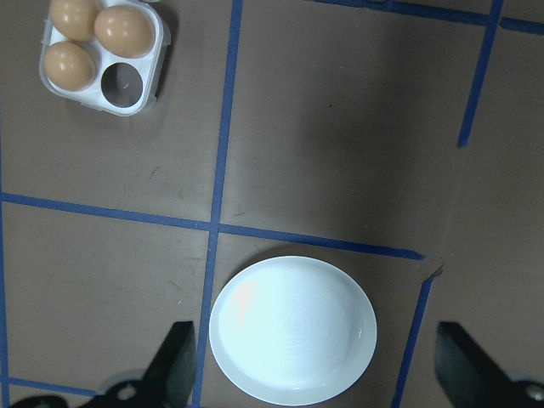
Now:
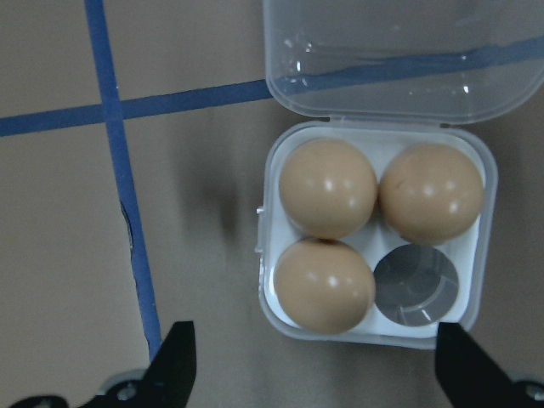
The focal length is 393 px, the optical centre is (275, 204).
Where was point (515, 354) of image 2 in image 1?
[185, 151]
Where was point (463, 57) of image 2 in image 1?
out of view
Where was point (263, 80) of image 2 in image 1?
out of view
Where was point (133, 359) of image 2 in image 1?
out of view
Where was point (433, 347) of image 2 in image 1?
[125, 119]
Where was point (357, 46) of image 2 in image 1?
out of view
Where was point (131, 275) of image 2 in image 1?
out of view
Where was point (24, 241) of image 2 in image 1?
out of view
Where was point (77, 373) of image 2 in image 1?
out of view
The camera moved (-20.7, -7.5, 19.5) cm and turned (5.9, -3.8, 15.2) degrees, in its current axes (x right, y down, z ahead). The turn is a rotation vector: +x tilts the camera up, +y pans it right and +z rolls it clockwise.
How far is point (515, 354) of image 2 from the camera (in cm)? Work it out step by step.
Match in image 1: (185, 151)
Lens distortion: small
Without the rotation = (185, 151) rotated by (-5.9, 3.8, -15.2) degrees = (207, 213)
Disparity in x = 207 - 515 = -308 px
Pixels from centre = 207 - 275 = -68 px
Depth = (focal length * move right - pixels from centre * move ahead) / disparity = (393 * (-20.7) - (-68) * 19.5) / (-308) = (-8135.1 - (-1326)) / (-308) = -6809.1 / (-308) = 22.1 cm
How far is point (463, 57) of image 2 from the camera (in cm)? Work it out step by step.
Match in image 1: out of view, so can't triangulate
Depth by eye ≈ 19.9 cm
